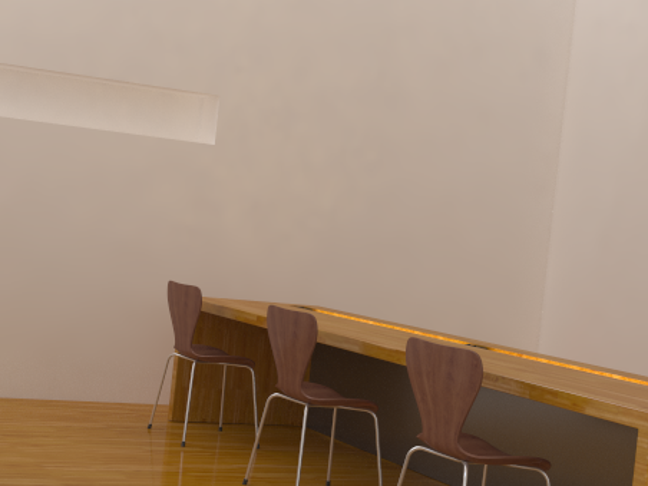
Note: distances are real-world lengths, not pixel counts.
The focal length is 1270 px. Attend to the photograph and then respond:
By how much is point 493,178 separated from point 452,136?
375 millimetres

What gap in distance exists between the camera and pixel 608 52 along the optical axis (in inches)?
293

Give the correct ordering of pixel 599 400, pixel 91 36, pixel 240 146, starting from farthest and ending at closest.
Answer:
pixel 240 146 → pixel 91 36 → pixel 599 400

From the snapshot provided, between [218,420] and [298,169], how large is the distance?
4.92ft

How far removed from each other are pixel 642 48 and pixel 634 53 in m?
0.07

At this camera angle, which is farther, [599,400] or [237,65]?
[237,65]

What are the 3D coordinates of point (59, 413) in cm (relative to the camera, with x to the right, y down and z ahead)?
(-125, 81, 592)

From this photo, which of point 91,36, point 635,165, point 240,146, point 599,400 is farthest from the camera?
point 635,165

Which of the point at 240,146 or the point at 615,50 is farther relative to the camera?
the point at 615,50

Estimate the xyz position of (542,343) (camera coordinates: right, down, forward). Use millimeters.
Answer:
(1289, 596, 7714)

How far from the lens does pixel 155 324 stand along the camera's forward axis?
6561mm

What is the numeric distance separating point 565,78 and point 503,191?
80 cm

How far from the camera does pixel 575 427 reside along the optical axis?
467cm

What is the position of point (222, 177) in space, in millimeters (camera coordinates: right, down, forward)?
(-535, -349, 6697)

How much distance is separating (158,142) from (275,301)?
1.09m

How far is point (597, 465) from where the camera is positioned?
179 inches

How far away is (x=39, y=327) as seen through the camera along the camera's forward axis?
6261 mm

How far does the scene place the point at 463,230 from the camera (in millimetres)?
7441

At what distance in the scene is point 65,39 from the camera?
20.5 ft

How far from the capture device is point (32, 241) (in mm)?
6217

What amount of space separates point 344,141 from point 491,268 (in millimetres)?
1226

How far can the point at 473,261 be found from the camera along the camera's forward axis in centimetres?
749

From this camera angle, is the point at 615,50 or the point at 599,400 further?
the point at 615,50
